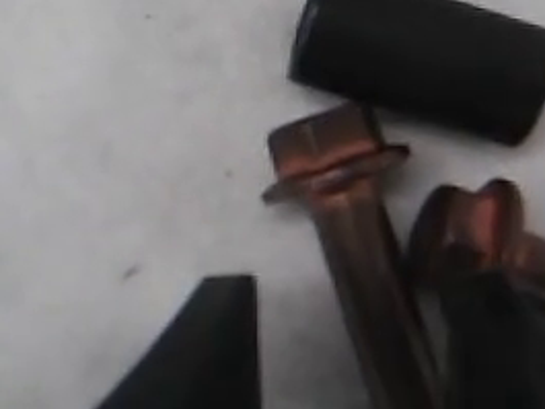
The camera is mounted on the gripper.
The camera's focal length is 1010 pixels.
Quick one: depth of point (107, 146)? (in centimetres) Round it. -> 14 centimetres.
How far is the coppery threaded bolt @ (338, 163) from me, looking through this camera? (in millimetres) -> 135 millimetres.
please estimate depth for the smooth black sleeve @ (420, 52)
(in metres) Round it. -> 0.14 metres.
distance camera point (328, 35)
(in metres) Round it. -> 0.13 metres.
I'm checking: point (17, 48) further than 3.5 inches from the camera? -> Yes.
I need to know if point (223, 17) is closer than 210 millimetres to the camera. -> Yes.
